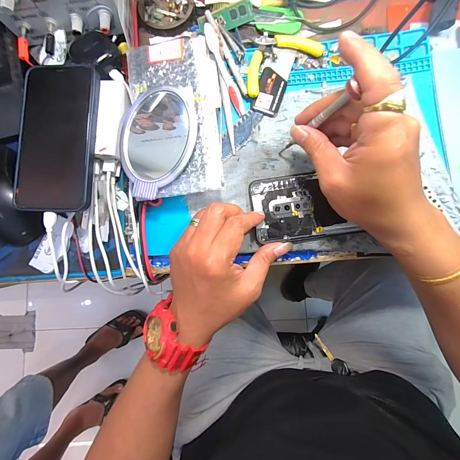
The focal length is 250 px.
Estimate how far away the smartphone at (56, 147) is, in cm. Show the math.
Edges: (64, 65), (51, 212)
Real size across the line of sight ~ 15.8 cm
Size in pixels = sqrt((64 - 51)**2 + (212 - 65)**2) = 148 px
Distance = focal length * real size / size in pixels = 250 * 15.8 / 148 = 26.7 cm
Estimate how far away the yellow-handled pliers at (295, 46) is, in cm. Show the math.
Edges: (246, 92), (323, 45)
Real size across the line of sight ~ 10.7 cm
Size in pixels = sqrt((323 - 246)**2 + (92 - 45)**2) = 90 px
Distance = focal length * real size / size in pixels = 250 * 10.7 / 90 = 29.7 cm
